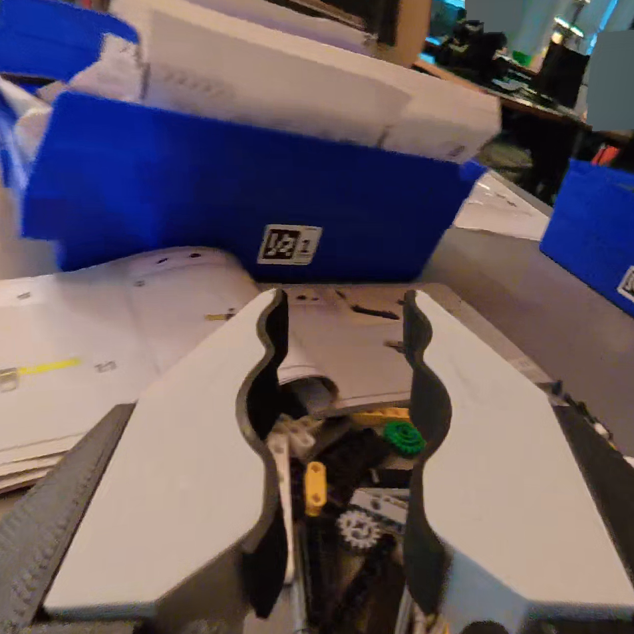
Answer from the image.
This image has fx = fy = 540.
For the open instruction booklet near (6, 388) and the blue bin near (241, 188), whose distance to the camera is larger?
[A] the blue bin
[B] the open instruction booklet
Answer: A
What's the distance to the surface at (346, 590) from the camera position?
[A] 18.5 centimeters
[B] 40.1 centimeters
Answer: A
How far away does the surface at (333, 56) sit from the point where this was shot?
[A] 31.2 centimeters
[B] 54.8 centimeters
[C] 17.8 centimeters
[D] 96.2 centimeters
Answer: A
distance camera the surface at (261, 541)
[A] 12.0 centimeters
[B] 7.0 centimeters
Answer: B
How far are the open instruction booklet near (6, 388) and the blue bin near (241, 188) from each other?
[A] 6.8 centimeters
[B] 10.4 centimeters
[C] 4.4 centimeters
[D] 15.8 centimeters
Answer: D
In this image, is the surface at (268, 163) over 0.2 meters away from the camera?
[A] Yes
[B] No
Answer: A
